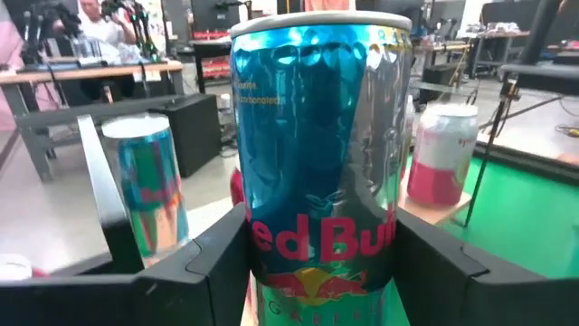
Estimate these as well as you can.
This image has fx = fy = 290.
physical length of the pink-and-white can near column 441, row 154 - 130 mm
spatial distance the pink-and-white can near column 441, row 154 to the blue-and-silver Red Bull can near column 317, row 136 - 312 mm
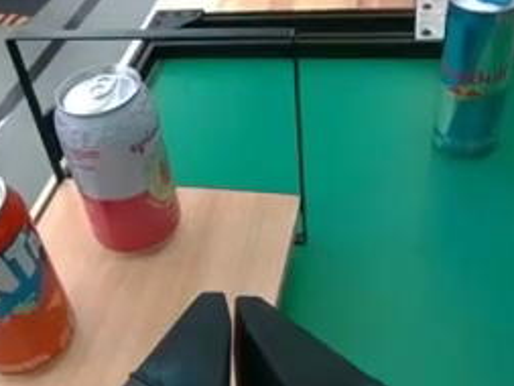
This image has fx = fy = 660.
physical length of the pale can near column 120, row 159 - 126 mm
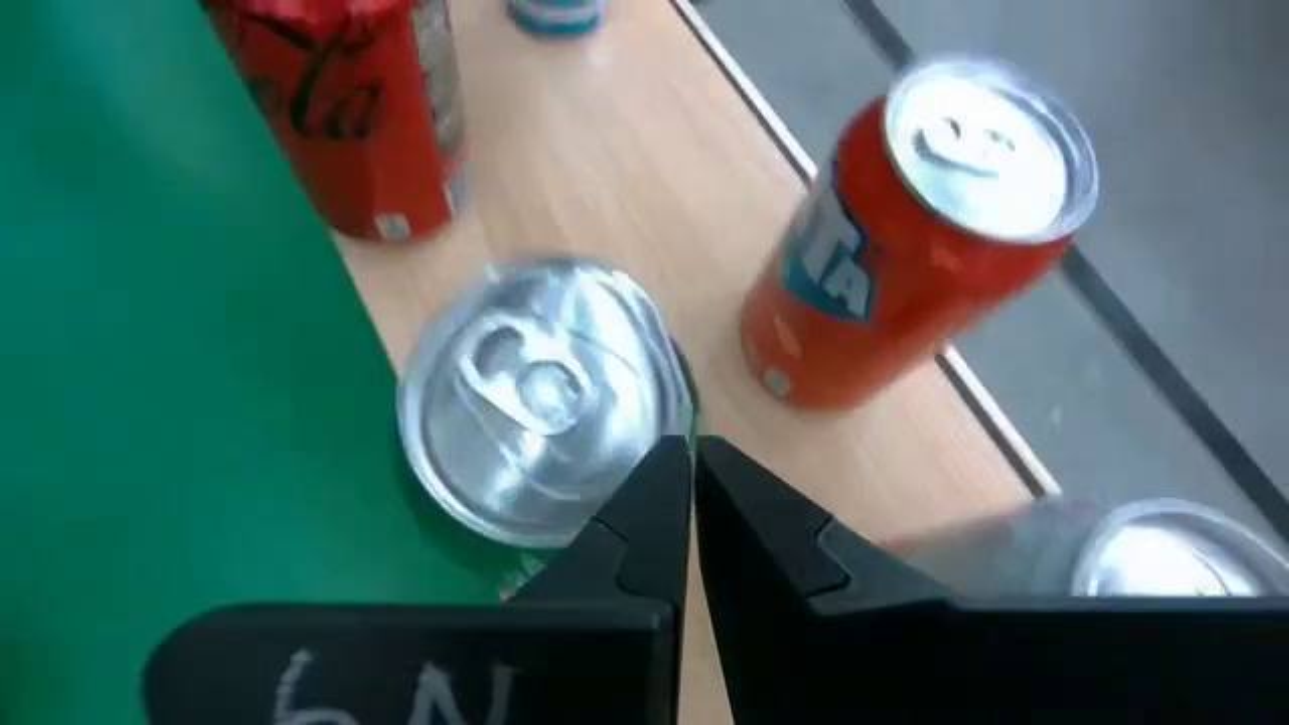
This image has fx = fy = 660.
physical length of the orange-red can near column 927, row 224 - 126 mm
